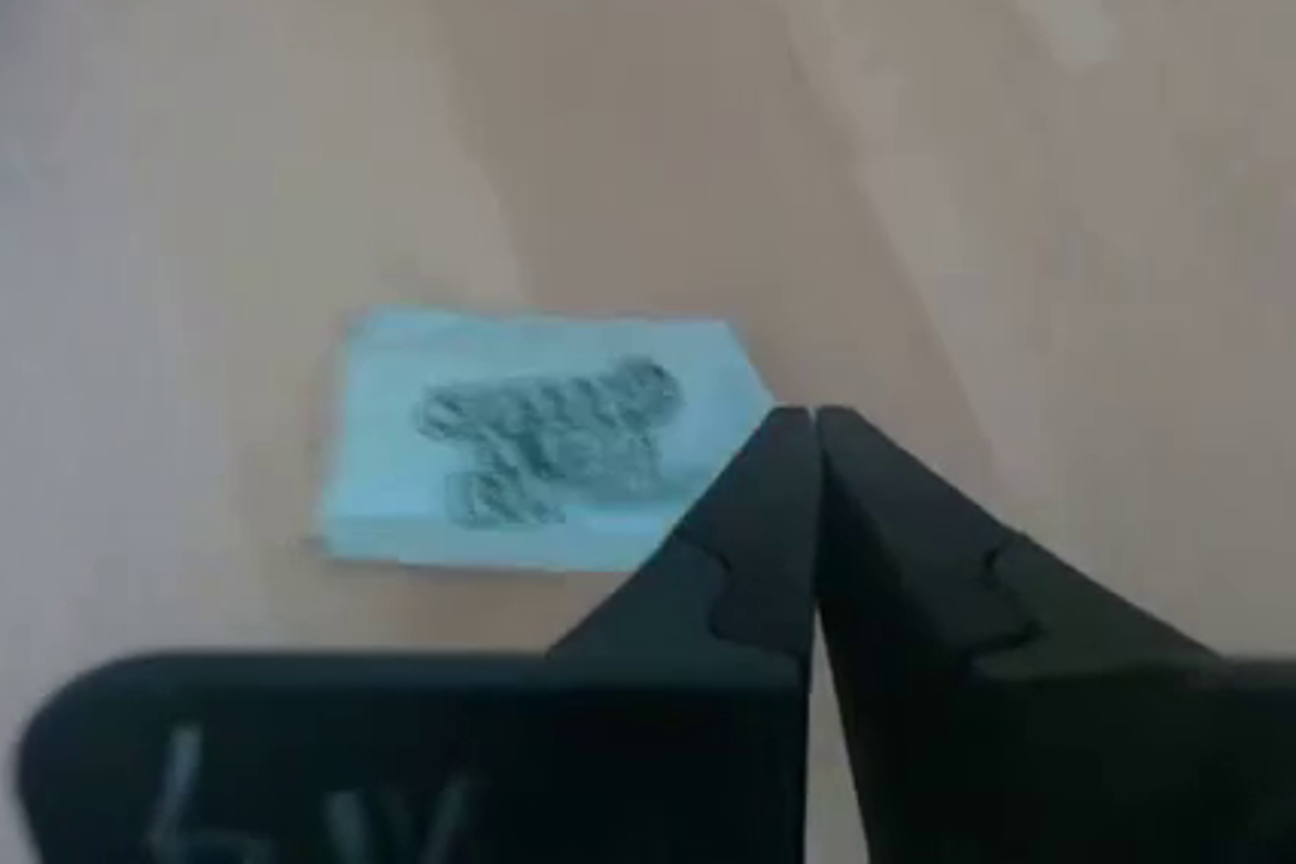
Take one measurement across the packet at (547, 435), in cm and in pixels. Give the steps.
Real size ≈ 3.3 cm
Edge pixels: (542, 567), (553, 318)
Size in pixels = √((553 - 542)² + (567 - 318)²) = 249 px
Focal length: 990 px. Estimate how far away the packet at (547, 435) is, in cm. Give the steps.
Distance = focal length × real size / size in pixels = 990 × 3.3 / 249 = 13.1 cm
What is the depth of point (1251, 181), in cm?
13.7
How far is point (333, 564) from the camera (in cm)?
12.9
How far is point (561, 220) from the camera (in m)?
0.140
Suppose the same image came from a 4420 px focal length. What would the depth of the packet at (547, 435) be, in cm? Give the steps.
Distance = focal length × real size / size in pixels = 4420 × 3.3 / 249 = 58.6 cm
